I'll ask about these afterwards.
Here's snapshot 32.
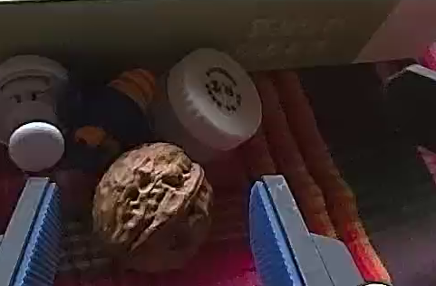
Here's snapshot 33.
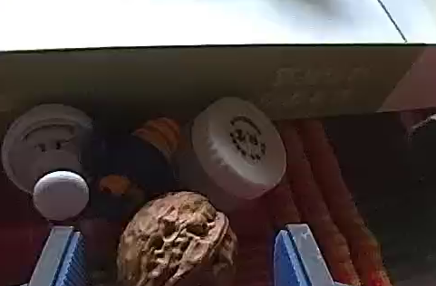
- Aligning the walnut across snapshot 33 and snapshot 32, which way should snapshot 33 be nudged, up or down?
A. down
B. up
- B
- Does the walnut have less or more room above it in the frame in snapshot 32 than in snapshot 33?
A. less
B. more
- A
